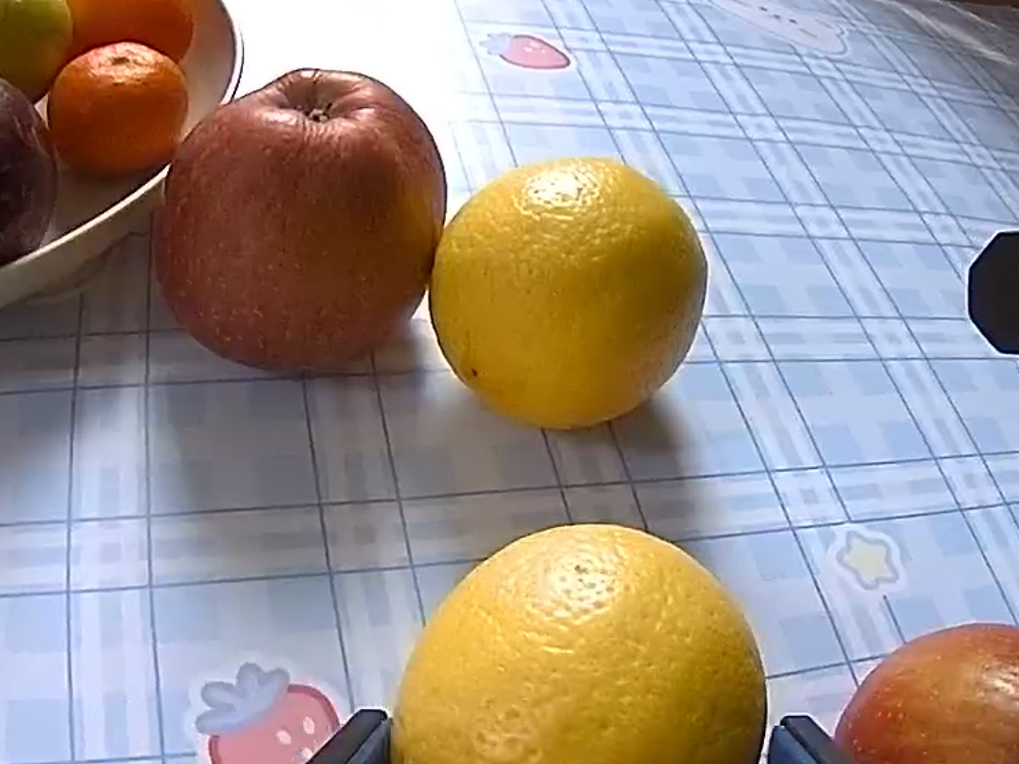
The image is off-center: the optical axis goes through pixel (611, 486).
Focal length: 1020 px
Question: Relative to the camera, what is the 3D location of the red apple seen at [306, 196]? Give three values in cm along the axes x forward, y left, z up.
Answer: [17.6, 5.0, 5.2]

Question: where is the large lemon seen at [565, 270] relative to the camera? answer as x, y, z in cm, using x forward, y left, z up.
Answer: [18.4, 0.2, 3.9]

